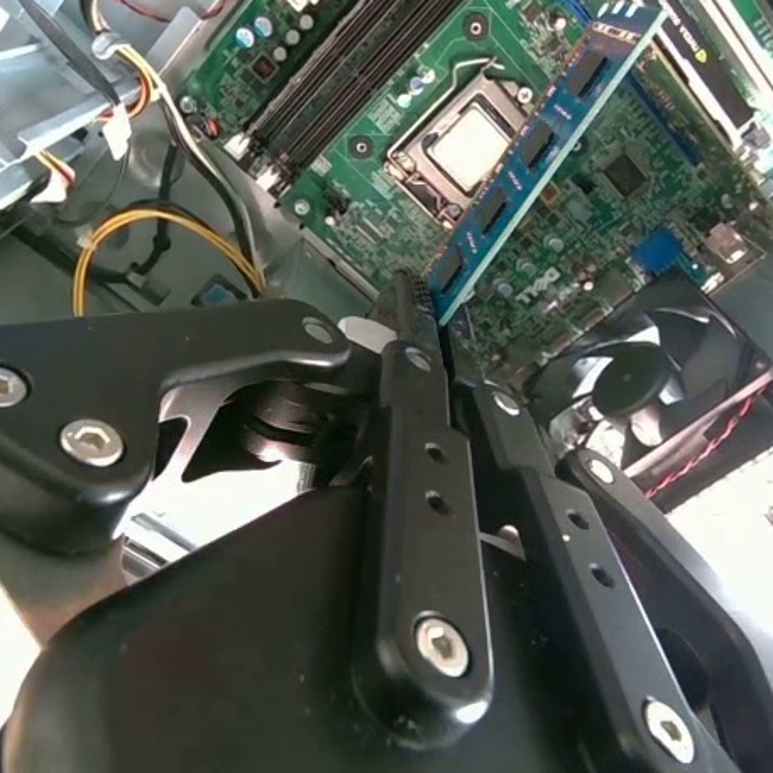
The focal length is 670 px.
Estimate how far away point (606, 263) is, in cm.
36.1
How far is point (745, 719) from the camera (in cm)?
8.0
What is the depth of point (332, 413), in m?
0.119
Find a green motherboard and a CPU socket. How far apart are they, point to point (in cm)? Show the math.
Green motherboard: at (648, 173), depth ≈ 33.6 cm
CPU socket: at (445, 156), depth ≈ 32.7 cm
Gap across the image ≈ 10.4 cm
Depth gap = 33.6 - 32.7 = 0.9 cm
Total distance = sqrt(gap across the image^2 + depth gap^2) = sqrt(10.4^2 + 0.9^2) = 10.4 cm
